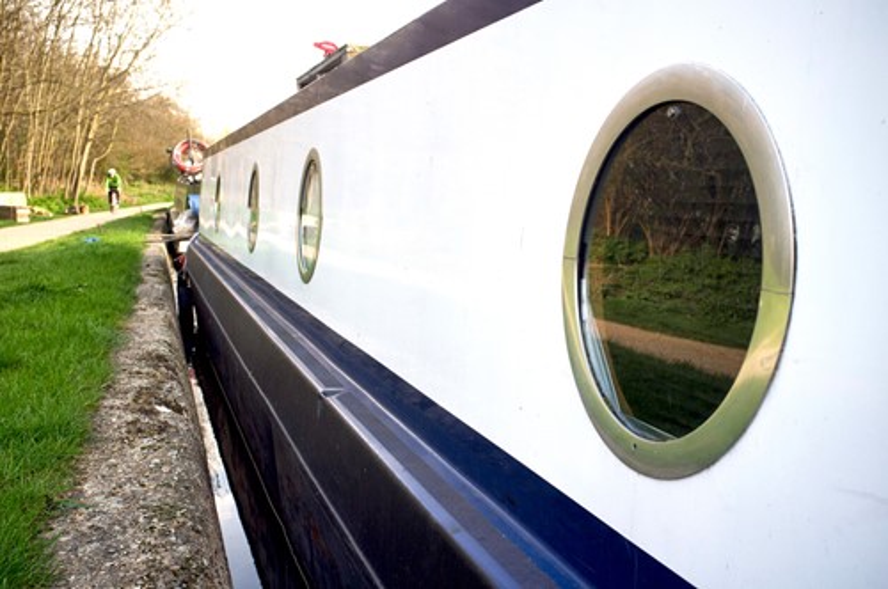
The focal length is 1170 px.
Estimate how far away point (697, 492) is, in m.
1.272
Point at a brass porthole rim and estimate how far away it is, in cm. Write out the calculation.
Location: (771, 295)
Opposite edges: (679, 476), (707, 68)
Apparent size = sqrt((707 - 679)^2 + (476 - 68)^2) = 409 px
Physical size: about 43.0 cm
Distance = focal length * physical size / apparent size = 1170 * 43.0 / 409 = 123.0 cm
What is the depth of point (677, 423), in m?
1.314
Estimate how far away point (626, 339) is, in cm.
140.1
